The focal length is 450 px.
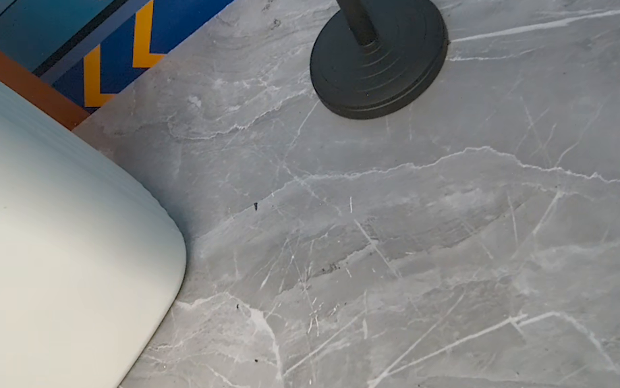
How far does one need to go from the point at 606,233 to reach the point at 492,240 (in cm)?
5.8

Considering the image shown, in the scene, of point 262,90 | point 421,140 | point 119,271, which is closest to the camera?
point 119,271

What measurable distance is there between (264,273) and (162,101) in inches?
9.61

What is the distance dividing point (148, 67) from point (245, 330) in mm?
352

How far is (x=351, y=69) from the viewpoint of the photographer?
1.200 ft

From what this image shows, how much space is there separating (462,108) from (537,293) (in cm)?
12.7

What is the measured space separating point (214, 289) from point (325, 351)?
0.351ft

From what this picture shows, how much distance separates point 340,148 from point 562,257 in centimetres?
16.5

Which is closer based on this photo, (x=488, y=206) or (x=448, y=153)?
(x=488, y=206)

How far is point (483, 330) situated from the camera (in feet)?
0.91

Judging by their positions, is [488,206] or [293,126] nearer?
[488,206]

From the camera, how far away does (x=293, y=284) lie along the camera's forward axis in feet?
1.11

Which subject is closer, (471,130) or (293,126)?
(471,130)

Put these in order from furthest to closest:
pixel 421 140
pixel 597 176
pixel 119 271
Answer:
pixel 421 140, pixel 119 271, pixel 597 176

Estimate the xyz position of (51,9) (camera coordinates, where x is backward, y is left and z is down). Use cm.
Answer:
(-45.3, 27.8, -18.6)

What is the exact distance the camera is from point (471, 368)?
27.2 centimetres

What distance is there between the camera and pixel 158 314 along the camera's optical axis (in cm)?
35.9

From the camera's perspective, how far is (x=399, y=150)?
1.121ft

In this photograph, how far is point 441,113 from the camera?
13.30 inches

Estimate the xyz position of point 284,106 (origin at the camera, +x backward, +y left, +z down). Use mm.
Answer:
(-409, 25, -76)

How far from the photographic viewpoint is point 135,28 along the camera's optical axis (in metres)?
0.50

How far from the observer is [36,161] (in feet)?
0.84

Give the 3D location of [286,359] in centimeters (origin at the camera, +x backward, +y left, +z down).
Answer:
(-32.1, 1.8, 10.6)
